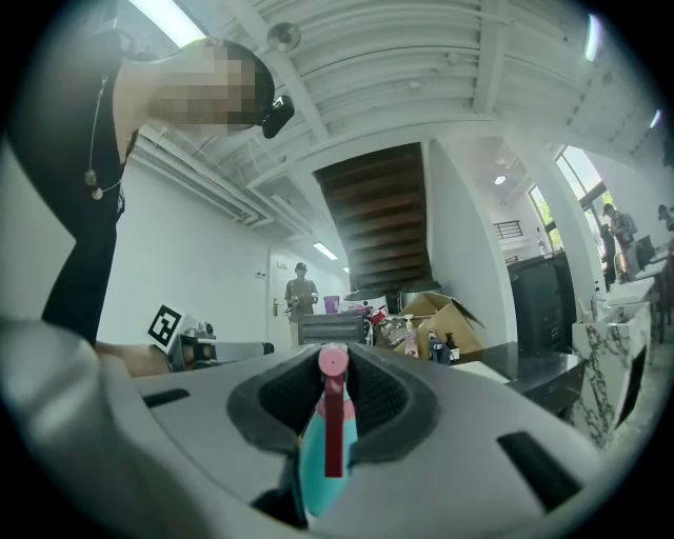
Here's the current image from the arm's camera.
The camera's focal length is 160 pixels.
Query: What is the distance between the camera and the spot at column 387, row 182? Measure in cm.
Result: I'd say 174.2 cm.
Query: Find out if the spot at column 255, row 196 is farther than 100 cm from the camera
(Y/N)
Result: Y
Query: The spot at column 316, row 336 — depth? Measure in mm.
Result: Close to 1082 mm.
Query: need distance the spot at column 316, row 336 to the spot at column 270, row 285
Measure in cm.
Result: I get 180.9 cm.
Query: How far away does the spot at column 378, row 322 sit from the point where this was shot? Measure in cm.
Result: It's about 104.6 cm away.
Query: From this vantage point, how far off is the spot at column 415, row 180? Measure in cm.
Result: Estimated at 165.0 cm.
